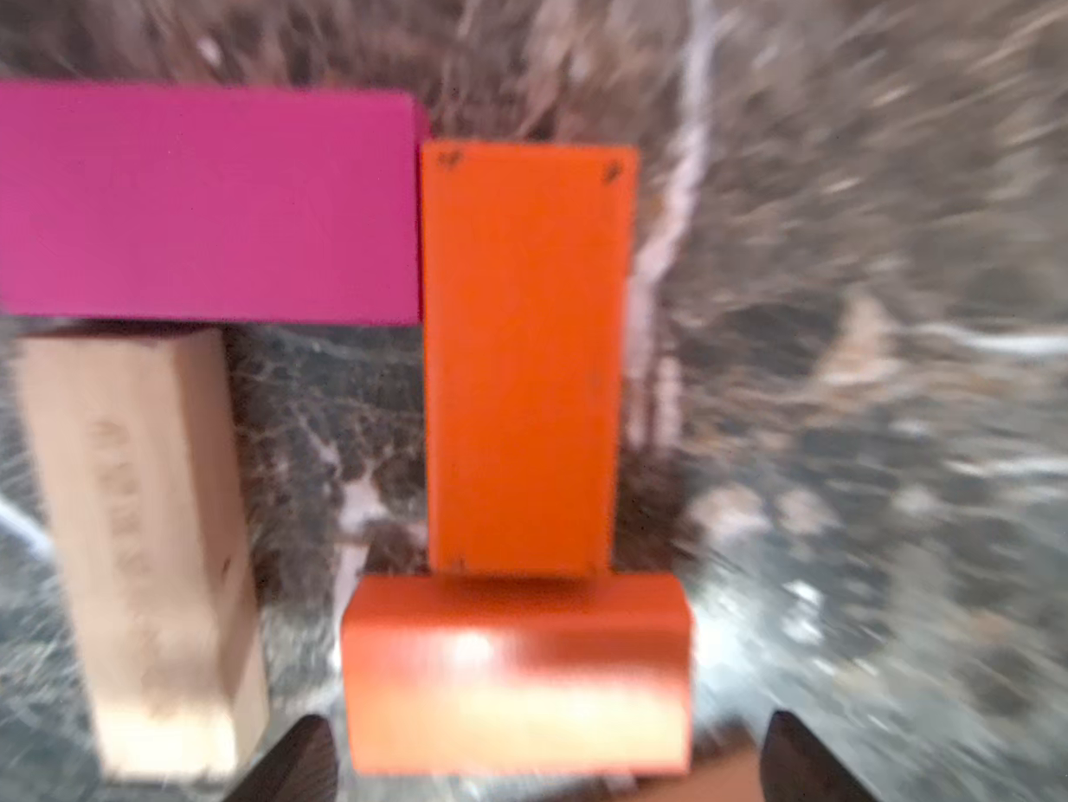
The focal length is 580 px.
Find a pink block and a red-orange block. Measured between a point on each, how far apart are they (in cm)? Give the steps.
Pink block: pixel (177, 203), depth ≈ 7.9 cm
Red-orange block: pixel (495, 673), depth ≈ 9.8 cm
Gap in the image plane ≈ 7.9 cm
Depth gap = 9.8 − 7.9 = 1.9 cm
Straight-line distance = √(gap in the image plane² + depth gap²) = √(7.9² + 1.9²) = 8.1 cm
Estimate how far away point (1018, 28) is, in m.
0.09
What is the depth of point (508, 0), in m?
0.09
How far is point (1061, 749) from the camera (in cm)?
12.3
